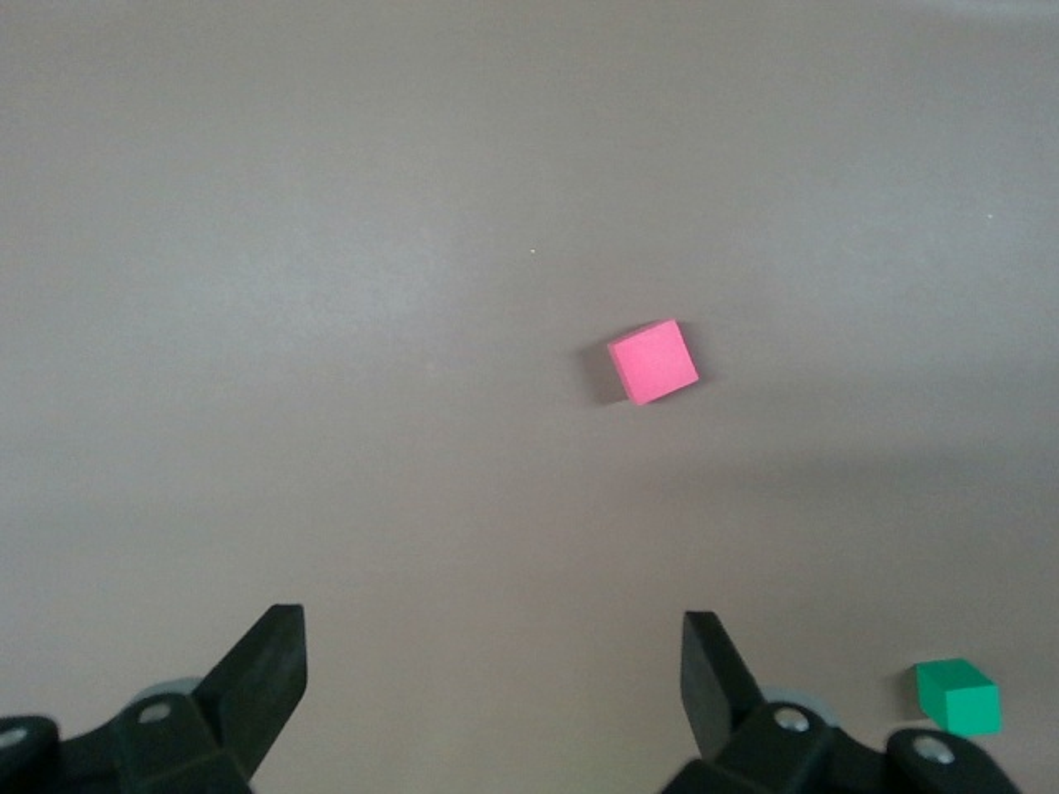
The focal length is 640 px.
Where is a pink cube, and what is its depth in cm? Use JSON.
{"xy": [652, 359], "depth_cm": 56.8}
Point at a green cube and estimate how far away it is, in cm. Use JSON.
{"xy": [957, 695], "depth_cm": 60.8}
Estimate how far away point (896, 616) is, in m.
0.651
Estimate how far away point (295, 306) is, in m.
0.629
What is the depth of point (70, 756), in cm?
10.1
